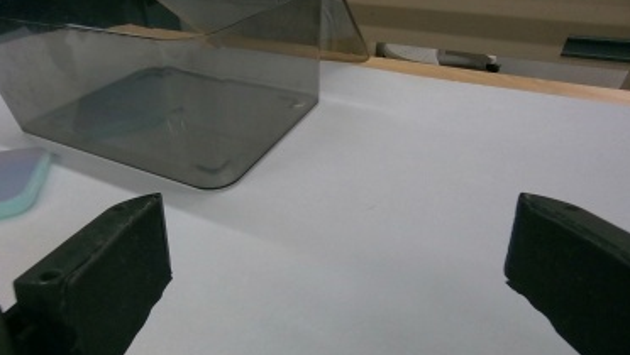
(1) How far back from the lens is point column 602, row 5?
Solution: approximately 109.4 cm
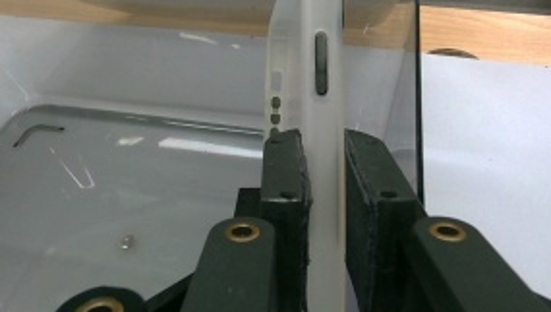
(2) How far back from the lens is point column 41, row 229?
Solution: approximately 21.1 cm
